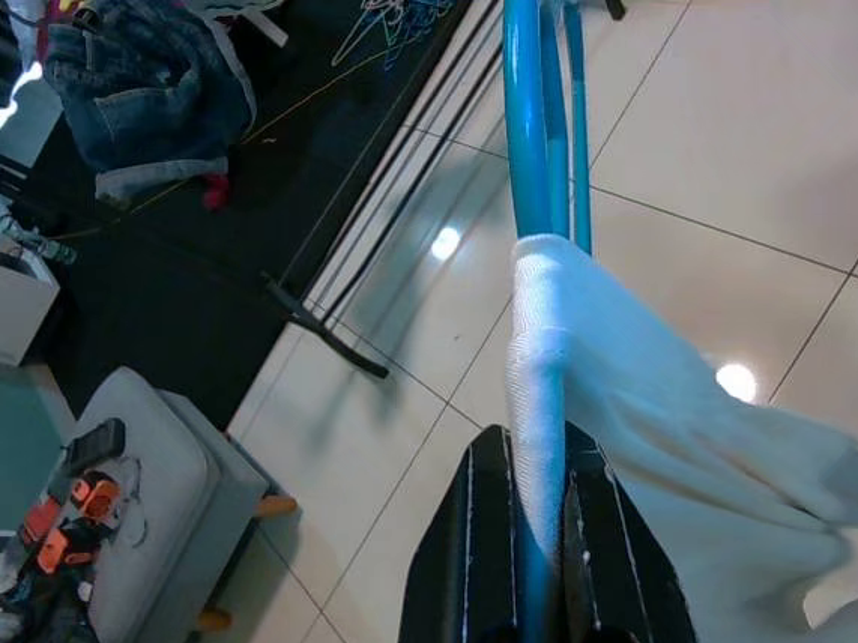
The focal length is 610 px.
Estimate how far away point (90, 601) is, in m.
1.00
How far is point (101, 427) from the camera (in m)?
1.10
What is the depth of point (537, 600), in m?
0.07
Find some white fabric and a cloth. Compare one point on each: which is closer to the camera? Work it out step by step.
White fabric: pixel (676, 427), depth ~ 13.4 cm
Cloth: pixel (152, 86), depth ~ 86.9 cm
Compare the depths: 13.4 < 86.9
Answer: white fabric
